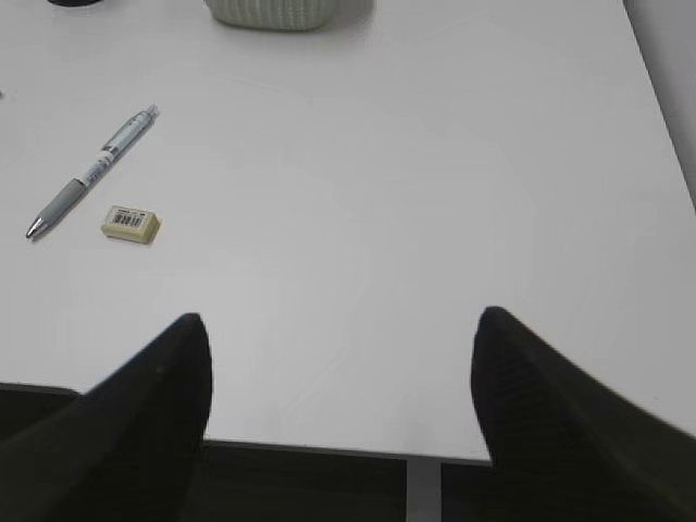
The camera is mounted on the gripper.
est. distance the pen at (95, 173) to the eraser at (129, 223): 6.3 cm
